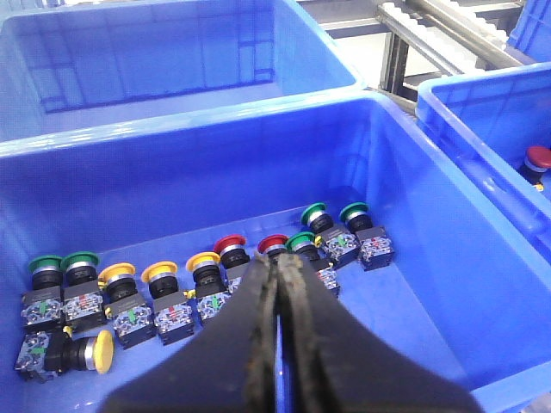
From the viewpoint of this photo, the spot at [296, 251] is 48cm away.
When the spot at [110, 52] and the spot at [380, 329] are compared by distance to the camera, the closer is the spot at [380, 329].
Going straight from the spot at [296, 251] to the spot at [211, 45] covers 41cm.
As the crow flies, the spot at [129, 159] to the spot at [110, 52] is 33cm.
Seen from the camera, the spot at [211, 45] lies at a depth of 71cm.
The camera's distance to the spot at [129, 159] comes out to 42cm.
